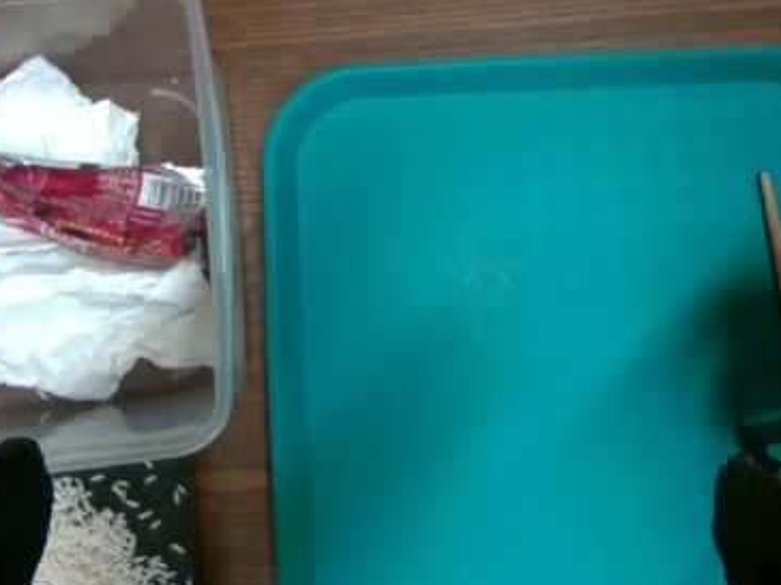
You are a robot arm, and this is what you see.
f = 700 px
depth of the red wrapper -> Approximately 12.6 inches.
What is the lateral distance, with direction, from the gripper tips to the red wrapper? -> 5.8 inches to the left, approximately.
